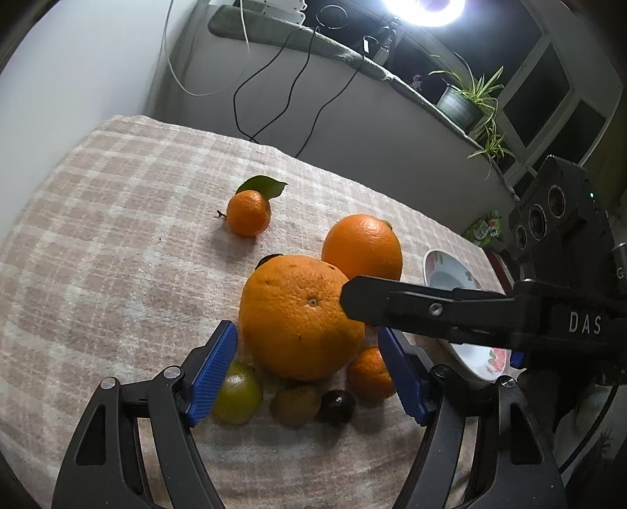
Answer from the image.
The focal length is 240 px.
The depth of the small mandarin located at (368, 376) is 5 inches.
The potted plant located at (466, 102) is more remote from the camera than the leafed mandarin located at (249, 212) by 13 inches.
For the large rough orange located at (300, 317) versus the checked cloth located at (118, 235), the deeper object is the checked cloth.
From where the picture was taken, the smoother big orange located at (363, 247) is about 6 inches away.
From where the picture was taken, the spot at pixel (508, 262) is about 36 inches away.
